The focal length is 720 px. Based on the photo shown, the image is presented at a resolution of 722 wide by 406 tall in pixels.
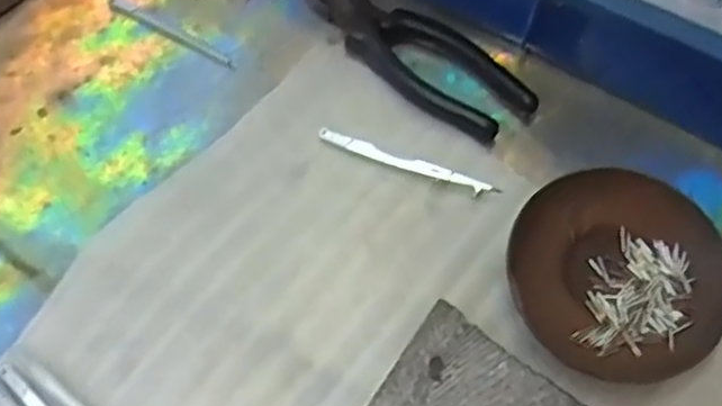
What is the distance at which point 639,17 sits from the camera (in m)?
0.37

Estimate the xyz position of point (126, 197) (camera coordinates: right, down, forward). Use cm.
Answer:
(-13.0, -0.3, 40.4)

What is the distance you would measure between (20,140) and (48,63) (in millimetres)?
53

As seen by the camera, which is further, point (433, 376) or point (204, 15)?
point (204, 15)

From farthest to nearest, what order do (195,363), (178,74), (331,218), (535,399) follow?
(178,74) → (331,218) → (195,363) → (535,399)

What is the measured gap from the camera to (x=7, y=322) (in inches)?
14.59

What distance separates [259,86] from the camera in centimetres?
43.9

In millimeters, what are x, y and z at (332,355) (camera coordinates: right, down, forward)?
(-15, 78, 364)

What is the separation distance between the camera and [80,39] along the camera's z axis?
451 mm

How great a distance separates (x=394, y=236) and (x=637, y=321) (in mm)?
136

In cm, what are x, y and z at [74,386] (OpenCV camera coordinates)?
(-14.0, 9.0, 35.2)

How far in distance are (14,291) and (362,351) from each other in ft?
0.61

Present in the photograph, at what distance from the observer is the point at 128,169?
413 mm

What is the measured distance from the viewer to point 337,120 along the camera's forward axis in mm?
424

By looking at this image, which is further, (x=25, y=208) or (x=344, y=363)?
(x=25, y=208)

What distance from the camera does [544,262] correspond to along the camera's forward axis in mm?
380

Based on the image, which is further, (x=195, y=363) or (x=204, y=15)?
(x=204, y=15)

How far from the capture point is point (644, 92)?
42.7 centimetres

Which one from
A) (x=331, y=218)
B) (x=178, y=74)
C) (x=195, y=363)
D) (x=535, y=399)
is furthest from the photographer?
(x=178, y=74)

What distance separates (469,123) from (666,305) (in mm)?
149

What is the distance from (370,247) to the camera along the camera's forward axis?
15.39 inches

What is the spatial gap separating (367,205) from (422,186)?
0.110ft

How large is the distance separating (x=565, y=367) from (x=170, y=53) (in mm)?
295
